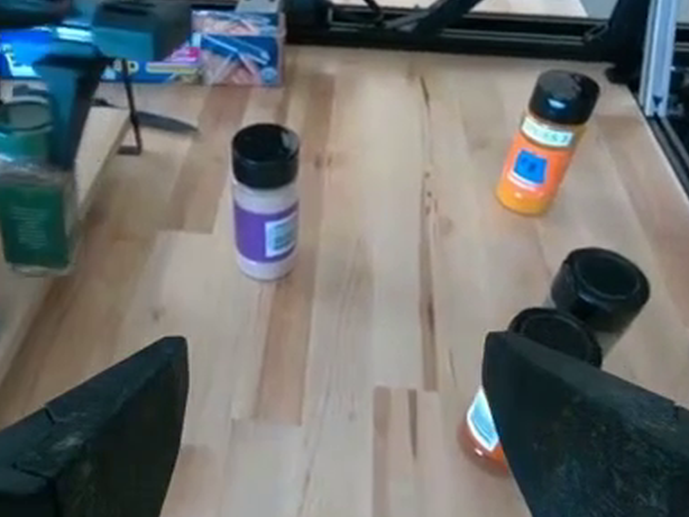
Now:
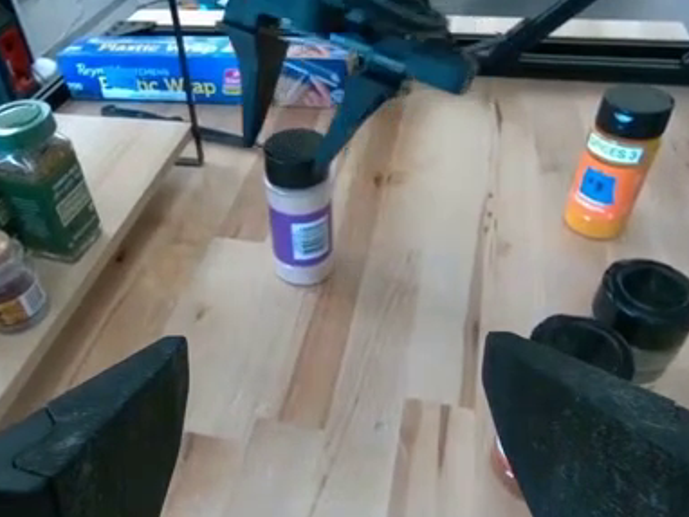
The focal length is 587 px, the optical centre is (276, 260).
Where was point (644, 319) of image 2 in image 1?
[601, 306]
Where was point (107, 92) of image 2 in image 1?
[15, 70]
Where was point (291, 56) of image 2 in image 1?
[219, 33]
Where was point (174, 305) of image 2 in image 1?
[125, 308]
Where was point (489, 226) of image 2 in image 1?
[430, 206]
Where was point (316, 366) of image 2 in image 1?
[284, 362]
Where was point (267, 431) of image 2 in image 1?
[245, 430]
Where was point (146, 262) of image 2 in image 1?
[90, 263]
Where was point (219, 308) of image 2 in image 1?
[175, 307]
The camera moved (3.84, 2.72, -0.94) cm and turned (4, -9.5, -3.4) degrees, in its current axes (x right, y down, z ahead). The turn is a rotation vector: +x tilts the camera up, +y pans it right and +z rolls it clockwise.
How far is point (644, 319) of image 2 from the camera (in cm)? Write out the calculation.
Match in image 1: (601, 306)
Lens distortion: small
Corrected for the turn = (601, 306) rotated by (-4, 9.5, 3.4) degrees = (741, 380)
Disparity in x = 741 − 644 = 97 px
Pixels from centre = 741 − 276 = 465 px
Depth = (focal length × move right − pixels from centre × move ahead) ÷ disparity = (587 × 3.84 − 465 × (-0.94)) ÷ 97 = (2254.08 − (-437.1)) ÷ 97 = 2691.18 ÷ 97 = 27.7 cm
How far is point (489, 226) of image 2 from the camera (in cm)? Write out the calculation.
Match in image 1: (430, 206)
Lens distortion: small
Corrected for the turn = (430, 206) rotated by (-4, 9.5, 3.4) degrees = (541, 258)
Disparity in x = 541 − 489 = 52 px
Pixels from centre = 541 − 276 = 265 px
Depth = (focal length × move right − pixels from centre × move ahead) ÷ disparity = (587 × 3.84 − 265 × (-0.94)) ÷ 52 = (2254.08 − (-249.1)) ÷ 52 = 2503.18 ÷ 52 = 48.1 cm
